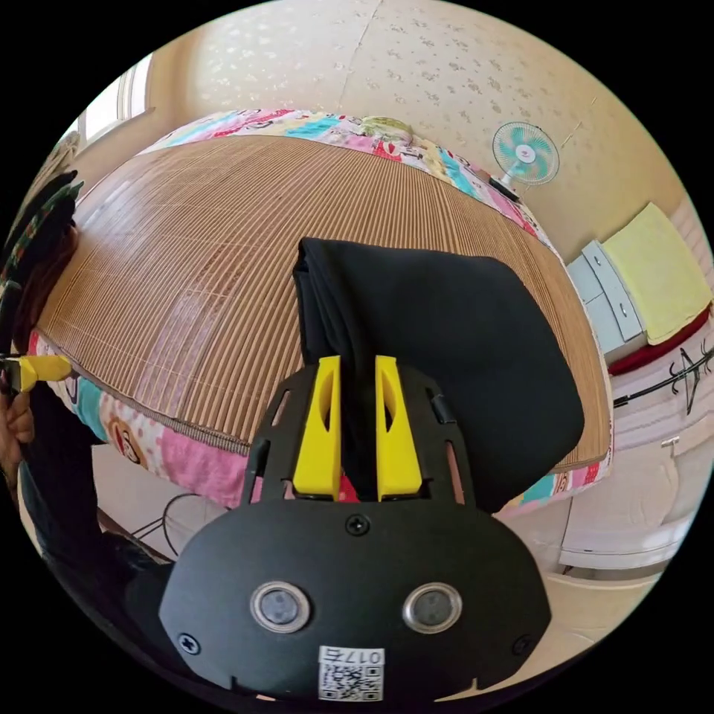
**Question:** depth of the spot at (x=498, y=233)
Use a full sentence.
**Answer:** The spot at (x=498, y=233) has a depth from the camera of 45.3 cm.

**Question:** What distance is there between the spot at (x=268, y=224) and the spot at (x=469, y=240)? Use a full sentence.
**Answer:** The spot at (x=268, y=224) and the spot at (x=469, y=240) are 41.1 cm apart.

**Question:** what is distance of the spot at (x=230, y=439) to the camera
Use a full sentence.
**Answer:** The spot at (x=230, y=439) lies at roughly 15.5 cm from the camera.

**Question:** Along the viewing direction, how far away is the spot at (x=325, y=204)? Use a full sentence.
**Answer:** The range from the camera to the spot at (x=325, y=204) is 29.6 cm.

